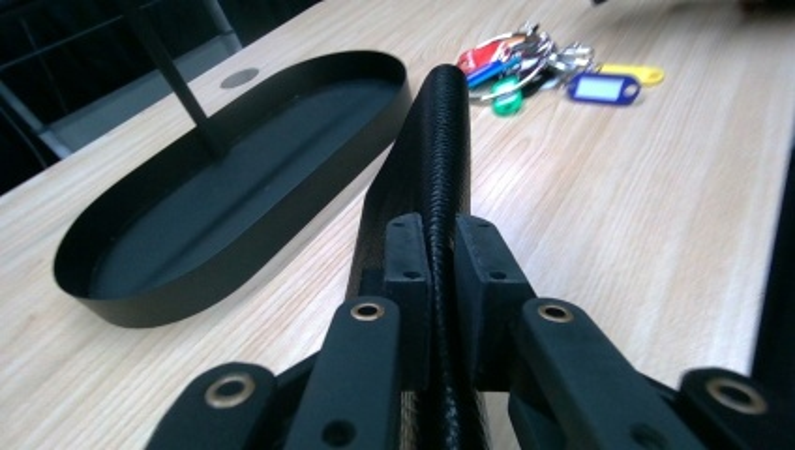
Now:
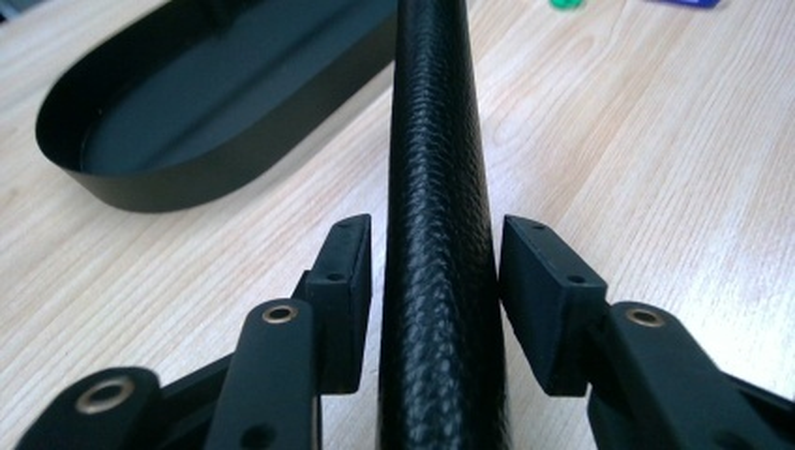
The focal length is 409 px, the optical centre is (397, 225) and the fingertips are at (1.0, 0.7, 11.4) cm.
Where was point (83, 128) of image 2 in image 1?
[95, 256]
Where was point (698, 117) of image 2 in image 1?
[622, 201]
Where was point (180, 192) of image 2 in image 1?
[172, 306]
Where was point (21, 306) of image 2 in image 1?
[22, 426]
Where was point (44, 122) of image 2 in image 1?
[63, 253]
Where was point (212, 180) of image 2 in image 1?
[200, 293]
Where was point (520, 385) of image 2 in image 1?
out of view
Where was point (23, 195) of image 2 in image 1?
[39, 320]
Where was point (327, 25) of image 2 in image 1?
[308, 146]
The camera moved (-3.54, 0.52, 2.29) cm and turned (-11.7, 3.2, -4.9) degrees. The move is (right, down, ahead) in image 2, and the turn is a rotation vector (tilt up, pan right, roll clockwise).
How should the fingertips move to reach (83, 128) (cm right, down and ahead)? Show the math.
In image 1: (95, 256)
Lens distortion: small
With the camera's turn undone = (95, 256) rotated by (11.7, -3.2, 4.9) degrees = (56, 143)
Shift in x = 56 - 83 = -27 px
Pixels from centre = 56 - 397 = -341 px
Depth = (focal length × move right - pixels from centre × move ahead) / shift = (409 × (-3.54) - (-341) × 2.29) / (-27) = (-1447.86 - (-780.89)) / (-27) = -666.97 / (-27) = 24.7 cm
Right of the camera ≈ -19.2 cm
Down from the camera ≈ -6.0 cm
From the fingertips = (right, down, depth) - fingertips = (-19.2, -6.0, 24.7) - (1.0, 0.7, 11.4) = (-20.2, -6.7, 13.3) cm
Between the fingers? no
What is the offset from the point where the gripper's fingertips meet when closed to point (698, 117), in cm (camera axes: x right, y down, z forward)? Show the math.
In image 1: (622, 201)
Lens distortion: small
With the camera's turn undone = (622, 201) rotated by (11.7, -3.2, 4.9) degrees = (604, 136)
Shift in x = 604 - 698 = -94 px
Pixels from centre = 604 - 397 = 207 px
Depth = (focal length × move right - pixels from centre × move ahead) / shift = (409 × (-3.54) - 207 × 2.29) / (-94) = (-1447.86 - 474.03) / (-94) = -1921.89 / (-94) = 20.4 cm
Right of the camera ≈ 15.2 cm
Down from the camera ≈ -5.5 cm
From the fingertips = (right, down, depth) - fingertips = (15.2, -5.5, 20.4) - (1.0, 0.7, 11.4) = (14.2, -6.2, 9.0) cm
Between the fingers? no
